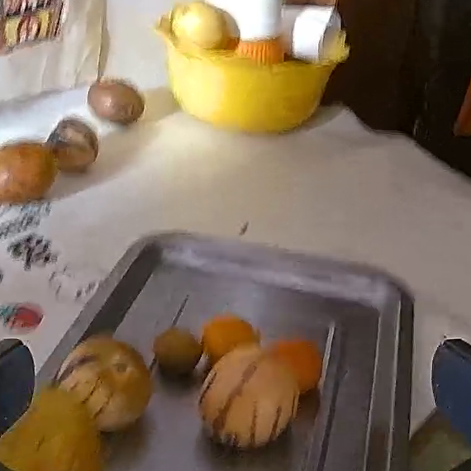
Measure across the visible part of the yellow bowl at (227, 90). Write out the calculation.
Physical span: about 16.6 cm
Opposite edges: (169, 72), (326, 86)
Span in the image = sqrt((326 - 169)^2 + (86 - 72)^2) = 158 px
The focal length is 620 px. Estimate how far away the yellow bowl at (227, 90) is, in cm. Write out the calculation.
Depth = focal length * physical span / span in the image = 620 * 16.6 / 158 = 65.1 cm
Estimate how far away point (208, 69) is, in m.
0.60
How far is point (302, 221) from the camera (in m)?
0.53
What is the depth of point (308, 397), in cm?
35.0
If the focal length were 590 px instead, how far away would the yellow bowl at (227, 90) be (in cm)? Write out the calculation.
Depth = focal length * physical span / span in the image = 590 * 16.6 / 158 = 62.0 cm
